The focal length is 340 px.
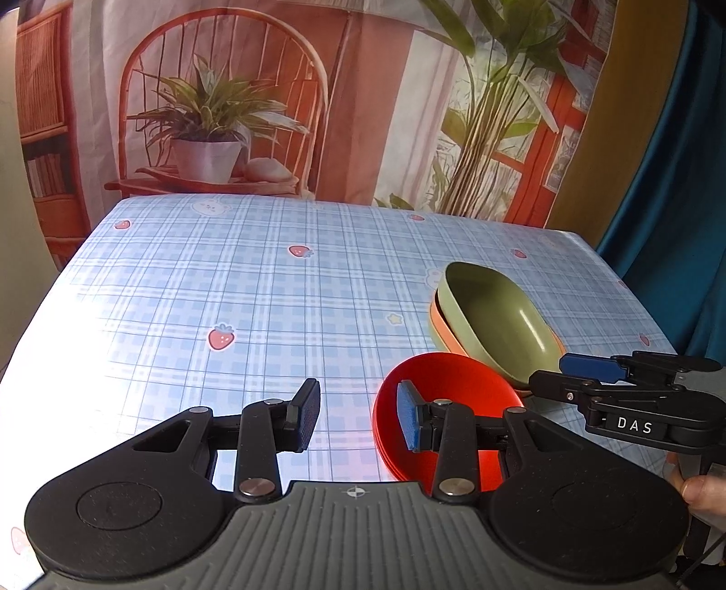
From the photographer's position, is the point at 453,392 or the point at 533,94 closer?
the point at 453,392

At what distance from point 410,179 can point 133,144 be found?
0.510 m

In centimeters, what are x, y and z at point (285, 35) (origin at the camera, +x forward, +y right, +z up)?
(37.9, -10.3, 39.2)

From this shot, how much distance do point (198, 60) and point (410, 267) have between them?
45.4 cm

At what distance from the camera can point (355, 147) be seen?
0.525m

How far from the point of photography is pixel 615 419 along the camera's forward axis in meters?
0.184

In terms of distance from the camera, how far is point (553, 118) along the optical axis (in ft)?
1.538

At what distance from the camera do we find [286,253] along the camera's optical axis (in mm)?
372

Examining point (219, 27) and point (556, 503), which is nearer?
point (556, 503)

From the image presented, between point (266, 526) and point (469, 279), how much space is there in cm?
31.4

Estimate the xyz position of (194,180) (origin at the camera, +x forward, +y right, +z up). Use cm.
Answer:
(52.7, -28.4, 21.5)

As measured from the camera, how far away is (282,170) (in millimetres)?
543

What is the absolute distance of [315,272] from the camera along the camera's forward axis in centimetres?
35.7

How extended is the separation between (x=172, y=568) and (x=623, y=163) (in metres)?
0.839

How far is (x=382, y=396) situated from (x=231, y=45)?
20.43 inches

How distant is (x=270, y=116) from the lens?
46.9 centimetres

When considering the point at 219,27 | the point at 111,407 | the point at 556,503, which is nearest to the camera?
the point at 556,503

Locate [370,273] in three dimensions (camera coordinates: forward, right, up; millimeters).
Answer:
(369, 15, 31)

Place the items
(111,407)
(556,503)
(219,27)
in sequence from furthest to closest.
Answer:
(219,27) → (111,407) → (556,503)

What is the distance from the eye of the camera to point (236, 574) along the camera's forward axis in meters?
0.036

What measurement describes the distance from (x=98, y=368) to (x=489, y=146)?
0.627 metres

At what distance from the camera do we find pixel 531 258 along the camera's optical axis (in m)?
0.473

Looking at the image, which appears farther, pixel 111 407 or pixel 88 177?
pixel 88 177
